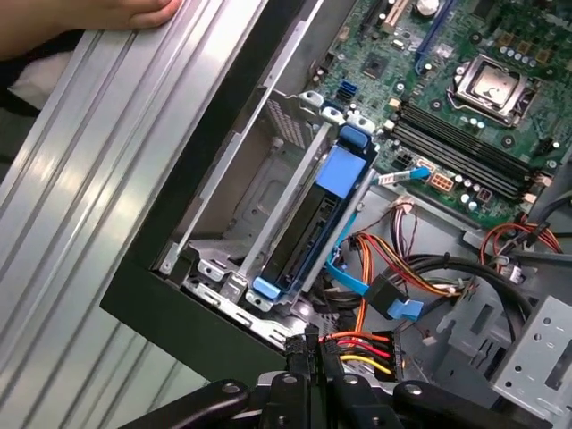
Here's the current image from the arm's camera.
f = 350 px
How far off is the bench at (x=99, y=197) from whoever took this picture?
40.5 centimeters.
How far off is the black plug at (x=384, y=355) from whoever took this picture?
17.5 centimeters.
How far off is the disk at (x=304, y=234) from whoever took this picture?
21.8 centimeters.
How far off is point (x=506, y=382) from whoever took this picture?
19.2 centimeters.
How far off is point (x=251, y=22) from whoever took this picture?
38.9 centimeters.
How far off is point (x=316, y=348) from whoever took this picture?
15.4 centimeters.
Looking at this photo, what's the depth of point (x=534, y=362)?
19.1 centimeters.
